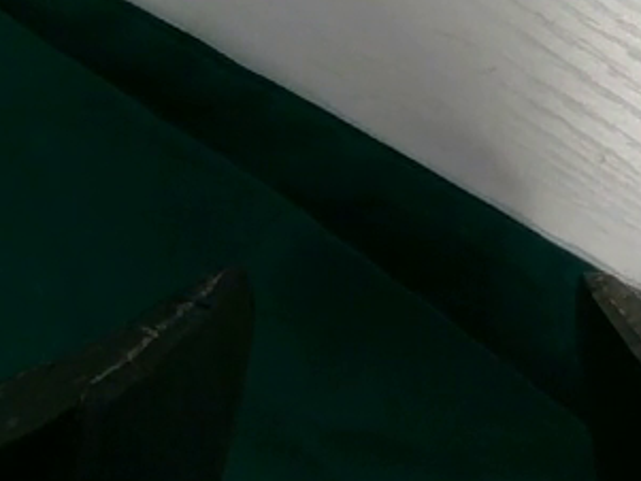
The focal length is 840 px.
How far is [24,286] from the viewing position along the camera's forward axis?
0.183m

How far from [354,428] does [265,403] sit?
0.065ft

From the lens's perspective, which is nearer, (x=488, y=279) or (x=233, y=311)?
(x=233, y=311)

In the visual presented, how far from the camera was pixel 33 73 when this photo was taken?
169 mm

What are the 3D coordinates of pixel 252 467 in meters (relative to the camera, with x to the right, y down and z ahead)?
(-0.014, 0.049, 0.187)

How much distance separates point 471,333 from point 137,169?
0.251 ft

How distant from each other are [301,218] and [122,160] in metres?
0.037

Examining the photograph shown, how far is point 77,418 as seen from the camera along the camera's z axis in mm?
88

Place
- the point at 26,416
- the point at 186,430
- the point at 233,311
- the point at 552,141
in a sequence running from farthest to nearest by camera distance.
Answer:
1. the point at 552,141
2. the point at 233,311
3. the point at 186,430
4. the point at 26,416

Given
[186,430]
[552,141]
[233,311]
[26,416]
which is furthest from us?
[552,141]

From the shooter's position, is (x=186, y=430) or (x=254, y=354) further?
(x=254, y=354)

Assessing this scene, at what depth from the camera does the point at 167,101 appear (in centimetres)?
16.8

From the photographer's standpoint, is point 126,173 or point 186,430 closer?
point 186,430

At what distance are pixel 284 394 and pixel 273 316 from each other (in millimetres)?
18

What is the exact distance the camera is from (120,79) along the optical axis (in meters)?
0.167

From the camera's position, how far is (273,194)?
0.172 metres

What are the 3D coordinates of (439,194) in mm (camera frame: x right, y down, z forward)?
(25, -9, 170)

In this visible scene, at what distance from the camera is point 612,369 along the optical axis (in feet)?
0.381

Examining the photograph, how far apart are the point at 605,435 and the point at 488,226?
6.0cm

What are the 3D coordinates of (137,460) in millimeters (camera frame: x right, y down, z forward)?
(-21, 26, 103)

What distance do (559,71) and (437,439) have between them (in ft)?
0.269

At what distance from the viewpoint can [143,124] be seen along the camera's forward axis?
0.170 metres

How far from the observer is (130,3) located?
0.163m
